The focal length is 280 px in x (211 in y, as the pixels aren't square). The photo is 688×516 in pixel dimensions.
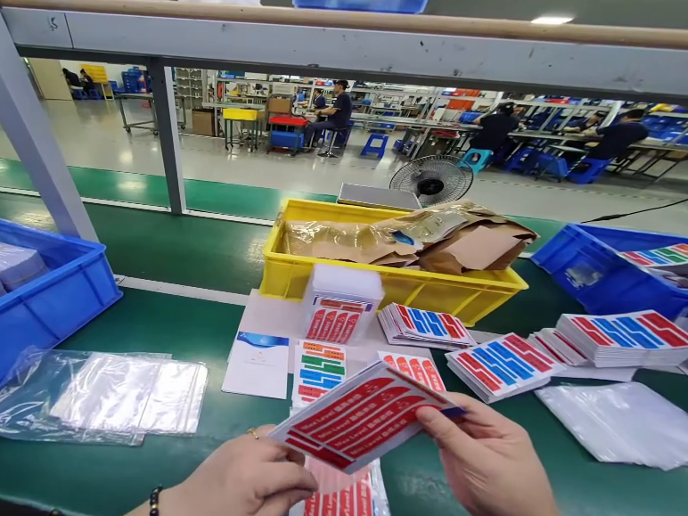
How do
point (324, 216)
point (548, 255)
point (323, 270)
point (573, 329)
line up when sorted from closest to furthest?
point (323, 270) < point (573, 329) < point (324, 216) < point (548, 255)

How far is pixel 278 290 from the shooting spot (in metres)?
0.596

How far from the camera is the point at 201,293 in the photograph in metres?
0.561

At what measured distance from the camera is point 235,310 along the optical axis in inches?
22.46

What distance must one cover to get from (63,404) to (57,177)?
435mm

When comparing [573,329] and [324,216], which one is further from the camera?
[324,216]

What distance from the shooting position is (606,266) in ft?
2.991

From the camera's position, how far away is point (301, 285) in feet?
1.923

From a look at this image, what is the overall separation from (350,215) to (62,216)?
0.655m

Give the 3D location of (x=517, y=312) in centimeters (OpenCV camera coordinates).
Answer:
(55.3, 24.5, 117.8)

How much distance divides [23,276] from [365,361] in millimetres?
690

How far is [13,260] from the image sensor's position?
0.372 metres

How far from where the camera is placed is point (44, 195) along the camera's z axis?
0.328m

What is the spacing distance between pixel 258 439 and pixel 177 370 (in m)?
0.232

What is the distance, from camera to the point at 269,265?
1.766 ft

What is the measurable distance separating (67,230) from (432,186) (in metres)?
1.420

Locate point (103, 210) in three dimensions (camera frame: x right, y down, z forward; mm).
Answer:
(-937, -251, 900)

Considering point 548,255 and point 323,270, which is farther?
point 548,255

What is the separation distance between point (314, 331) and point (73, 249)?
490 millimetres

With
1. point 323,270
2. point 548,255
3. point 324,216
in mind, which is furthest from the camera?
point 548,255

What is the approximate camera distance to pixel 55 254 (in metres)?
0.409

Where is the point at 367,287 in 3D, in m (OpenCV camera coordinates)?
(0.035, 0.065, 0.508)
